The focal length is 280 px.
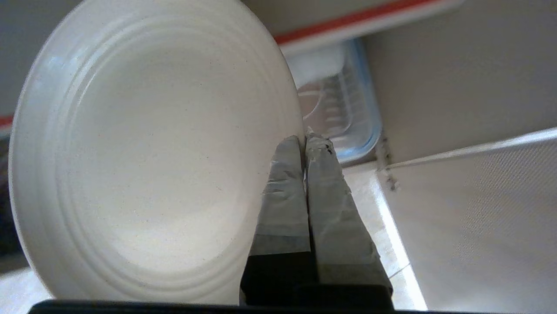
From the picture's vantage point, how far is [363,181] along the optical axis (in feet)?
2.168

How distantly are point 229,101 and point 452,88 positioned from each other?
0.181m

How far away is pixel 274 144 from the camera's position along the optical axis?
154 mm

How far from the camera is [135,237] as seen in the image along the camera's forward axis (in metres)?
0.177

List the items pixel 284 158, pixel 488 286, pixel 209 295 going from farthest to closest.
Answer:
pixel 488 286, pixel 209 295, pixel 284 158

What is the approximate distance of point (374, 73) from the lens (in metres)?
0.405

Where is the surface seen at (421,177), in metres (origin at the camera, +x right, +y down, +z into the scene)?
(0.177, 0.024, 0.348)

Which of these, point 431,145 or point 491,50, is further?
point 431,145

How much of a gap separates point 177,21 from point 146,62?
0.034 metres

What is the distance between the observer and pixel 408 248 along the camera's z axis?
53.2 centimetres

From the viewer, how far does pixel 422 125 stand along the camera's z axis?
0.301 m

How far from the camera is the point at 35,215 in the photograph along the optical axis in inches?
6.83

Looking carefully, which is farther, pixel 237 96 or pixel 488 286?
pixel 488 286

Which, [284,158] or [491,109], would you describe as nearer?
[284,158]

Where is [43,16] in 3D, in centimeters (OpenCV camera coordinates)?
(-20.3, -12.3, 24.0)

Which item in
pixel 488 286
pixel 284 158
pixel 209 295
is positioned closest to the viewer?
pixel 284 158

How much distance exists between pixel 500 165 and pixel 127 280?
257 mm

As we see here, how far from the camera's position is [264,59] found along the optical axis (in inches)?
5.70

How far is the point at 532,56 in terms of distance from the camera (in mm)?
143

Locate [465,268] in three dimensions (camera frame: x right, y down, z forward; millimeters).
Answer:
(206, 121, 306)

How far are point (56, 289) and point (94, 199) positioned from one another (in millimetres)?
54

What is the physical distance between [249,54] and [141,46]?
73mm

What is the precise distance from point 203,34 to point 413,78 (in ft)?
0.744
